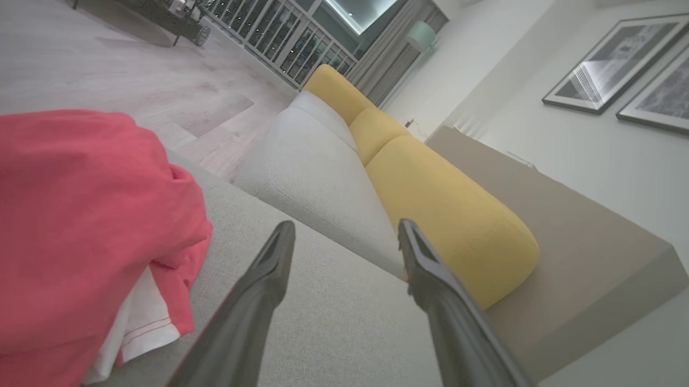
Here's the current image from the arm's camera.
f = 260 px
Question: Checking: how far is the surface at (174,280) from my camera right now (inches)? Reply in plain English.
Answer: The distance between the lens and the surface at (174,280) is 8.5 in.

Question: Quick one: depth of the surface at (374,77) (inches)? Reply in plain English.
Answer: The distance between the lens and the surface at (374,77) is 141.1 in.

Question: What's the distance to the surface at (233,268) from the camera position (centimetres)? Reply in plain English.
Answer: In this image, the depth of the surface at (233,268) is roughly 30.9 cm.

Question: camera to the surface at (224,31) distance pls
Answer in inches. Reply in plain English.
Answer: Looking through the camera, the surface at (224,31) is about 132.3 in away.

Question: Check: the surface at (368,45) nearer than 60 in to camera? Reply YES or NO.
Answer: NO

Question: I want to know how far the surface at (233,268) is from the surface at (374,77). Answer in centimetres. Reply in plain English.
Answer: A straight line from the surface at (233,268) to the surface at (374,77) would be 367.6 cm long.

